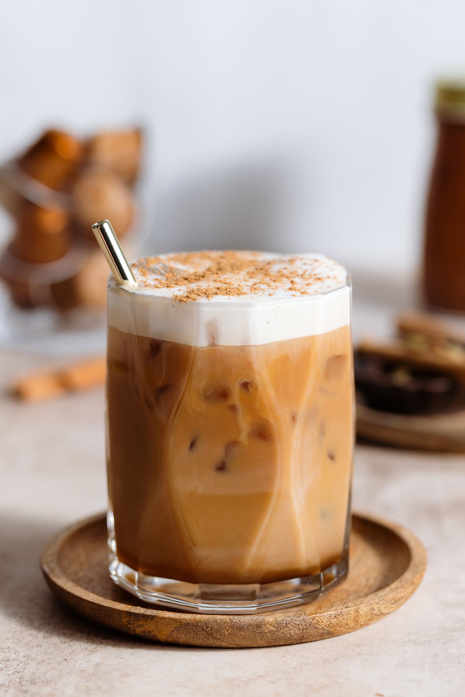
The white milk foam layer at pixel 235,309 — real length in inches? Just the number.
3.1
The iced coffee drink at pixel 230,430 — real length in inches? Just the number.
4.7
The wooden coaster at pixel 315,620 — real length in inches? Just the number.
4.9
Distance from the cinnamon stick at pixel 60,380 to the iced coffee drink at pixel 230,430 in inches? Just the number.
13.4
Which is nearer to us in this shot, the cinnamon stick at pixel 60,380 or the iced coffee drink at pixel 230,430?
iced coffee drink
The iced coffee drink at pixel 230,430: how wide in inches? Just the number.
3.2
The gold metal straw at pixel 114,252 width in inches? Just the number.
0.2
